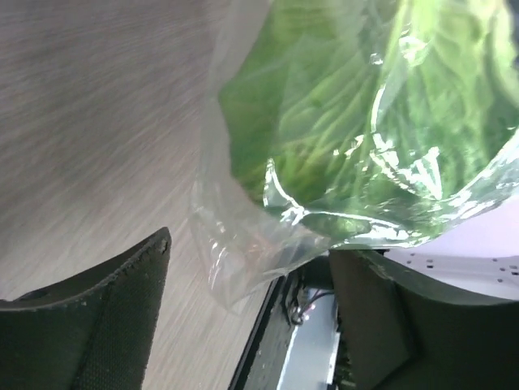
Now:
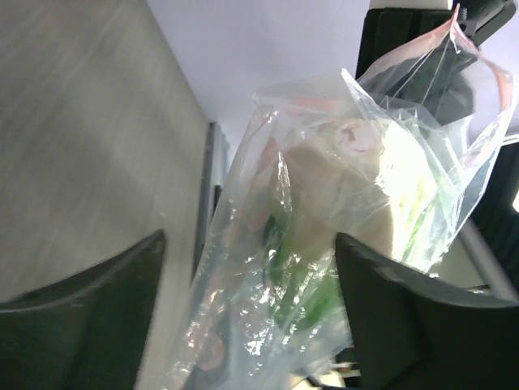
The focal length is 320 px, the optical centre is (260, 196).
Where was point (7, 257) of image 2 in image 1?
[132, 188]
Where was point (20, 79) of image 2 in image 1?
[197, 50]
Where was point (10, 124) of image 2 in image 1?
[177, 81]
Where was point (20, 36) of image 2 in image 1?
[209, 21]
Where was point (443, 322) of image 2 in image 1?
on the gripper
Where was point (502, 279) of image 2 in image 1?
out of view
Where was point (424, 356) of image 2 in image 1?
on the gripper
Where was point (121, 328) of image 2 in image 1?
on the gripper
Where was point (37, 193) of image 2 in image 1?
[174, 147]
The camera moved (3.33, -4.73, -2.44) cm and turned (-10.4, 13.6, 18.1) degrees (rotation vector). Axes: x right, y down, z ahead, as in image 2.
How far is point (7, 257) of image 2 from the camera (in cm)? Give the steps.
Same point in image 1: (132, 188)
Lens distortion: small
With the camera's turn undone = (132, 188) rotated by (10.4, -13.6, -18.1) degrees = (27, 184)
Shift in y = 184 - 257 = -73 px
Pixels from centre = 184 - 196 = -12 px
Depth = (focal length * move down - pixels from centre * move ahead) / shift = (320 * (-4.73) - (-12) * (-2.44)) / (-73) = (-1513.6 - 29.28) / (-73) = -1542.88 / (-73) = 21.1 cm
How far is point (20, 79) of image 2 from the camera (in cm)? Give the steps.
Same point in image 1: (197, 50)
Lens distortion: small
With the camera's turn undone = (197, 50) rotated by (10.4, -13.6, -18.1) degrees = (37, 0)
Shift in y = 0 - 79 = -79 px
Pixels from centre = 0 - 196 = -196 px
Depth = (focal length * move down - pixels from centre * move ahead) / shift = (320 * (-4.73) - (-196) * (-2.44)) / (-79) = (-1513.6 - 478.24) / (-79) = -1991.84 / (-79) = 25.2 cm
